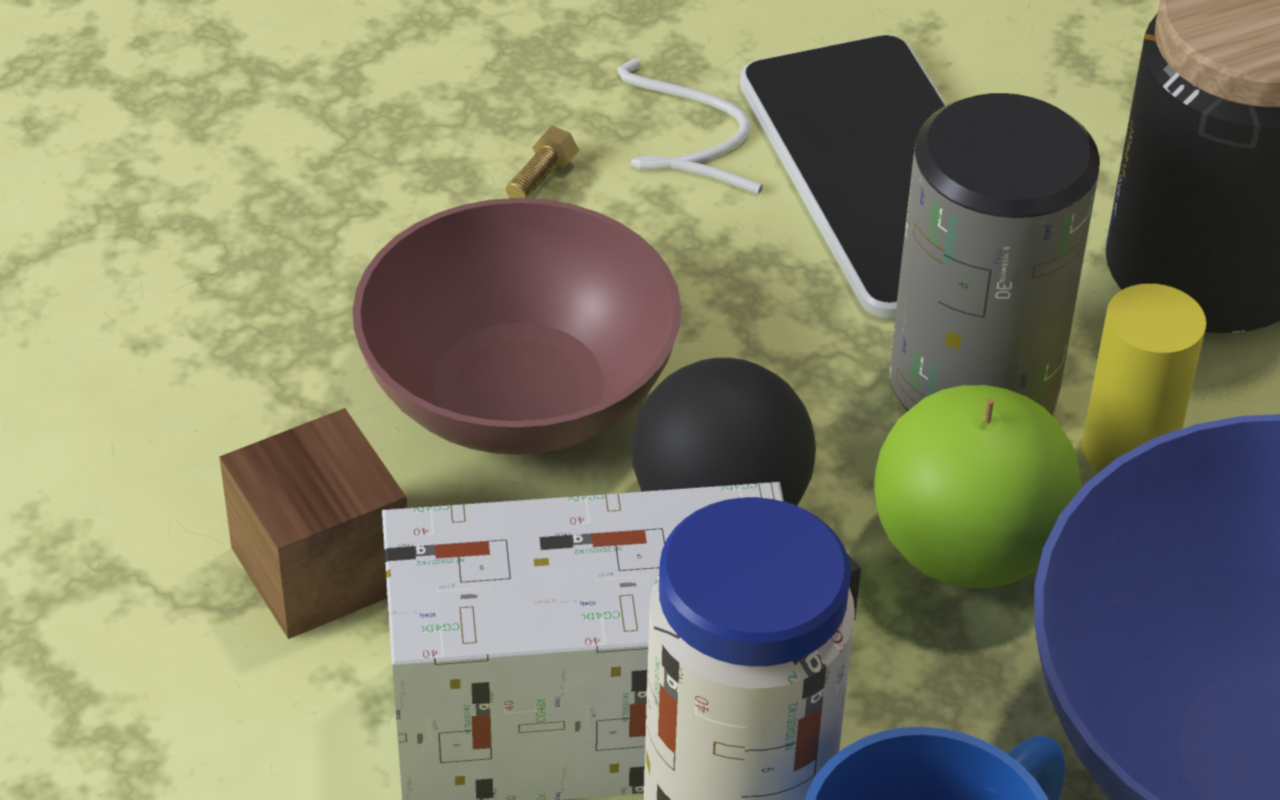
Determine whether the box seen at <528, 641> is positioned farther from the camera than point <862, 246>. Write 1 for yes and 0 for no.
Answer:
0
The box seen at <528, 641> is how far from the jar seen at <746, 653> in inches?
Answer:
4.3 in
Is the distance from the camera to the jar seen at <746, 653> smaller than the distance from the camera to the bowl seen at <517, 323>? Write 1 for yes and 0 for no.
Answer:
1
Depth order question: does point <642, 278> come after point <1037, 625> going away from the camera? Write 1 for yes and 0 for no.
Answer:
1
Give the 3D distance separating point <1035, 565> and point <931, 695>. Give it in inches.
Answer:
2.3 in
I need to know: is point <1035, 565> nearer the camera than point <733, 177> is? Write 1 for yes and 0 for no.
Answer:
1
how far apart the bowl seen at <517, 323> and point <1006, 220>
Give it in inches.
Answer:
8.5 in
